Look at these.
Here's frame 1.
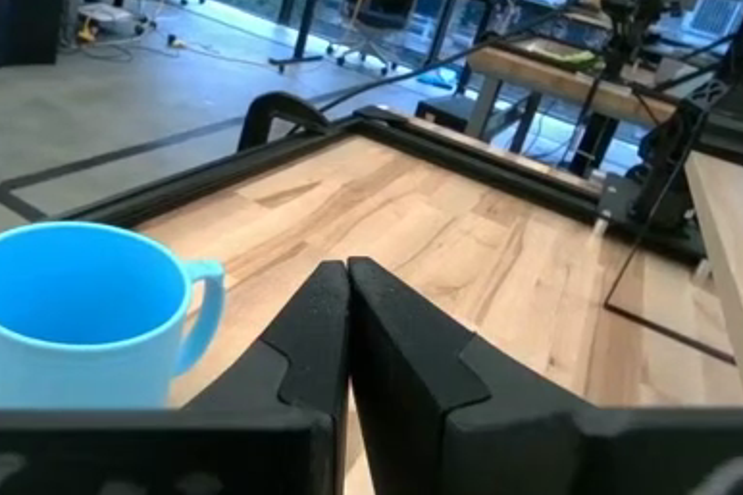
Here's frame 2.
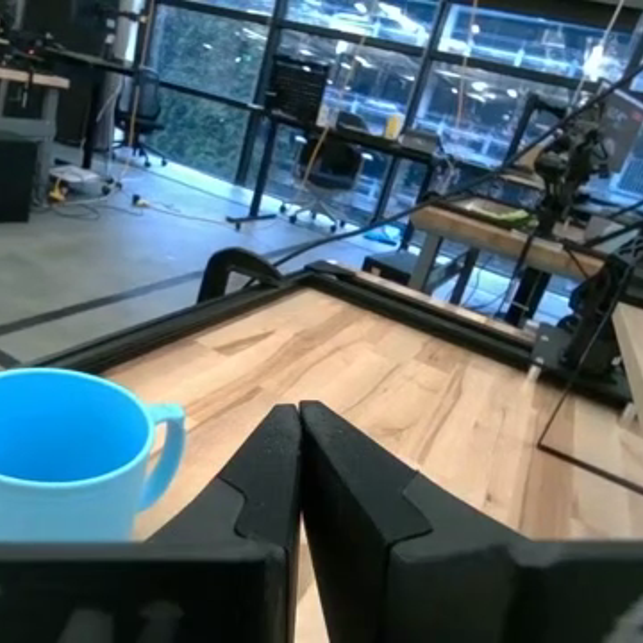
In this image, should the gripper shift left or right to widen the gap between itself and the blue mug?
right

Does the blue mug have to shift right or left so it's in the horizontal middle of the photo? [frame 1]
right

